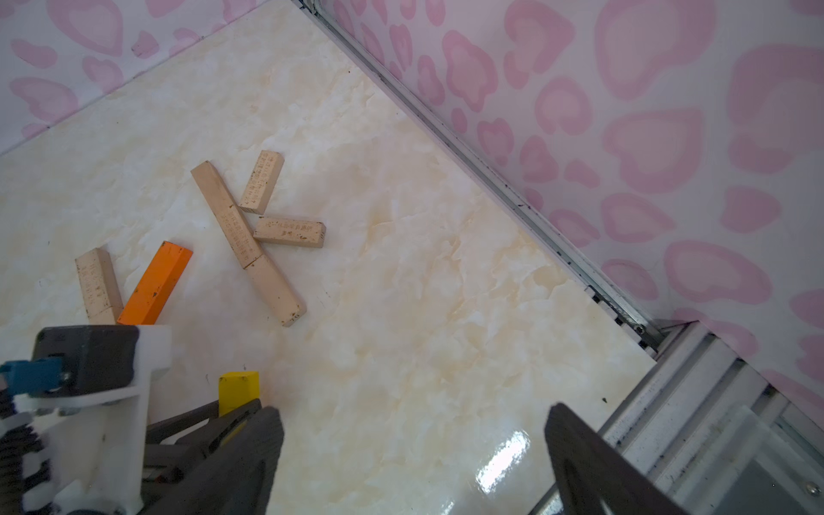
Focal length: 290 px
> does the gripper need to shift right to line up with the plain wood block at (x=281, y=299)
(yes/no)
No.
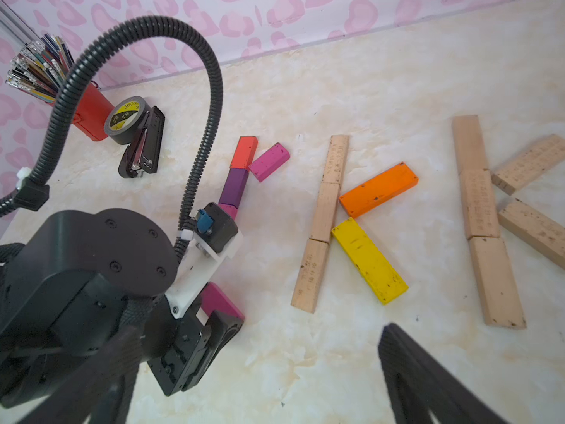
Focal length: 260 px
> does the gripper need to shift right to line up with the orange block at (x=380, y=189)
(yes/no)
Yes.
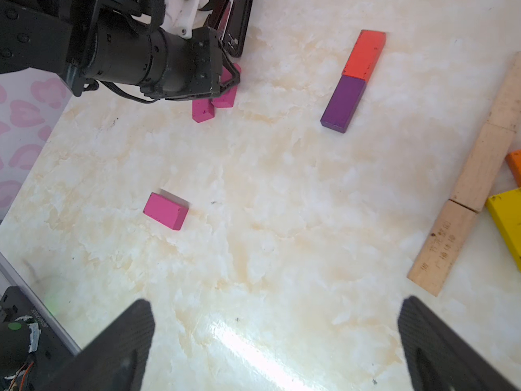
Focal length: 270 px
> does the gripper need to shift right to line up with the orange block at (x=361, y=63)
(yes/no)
Yes.
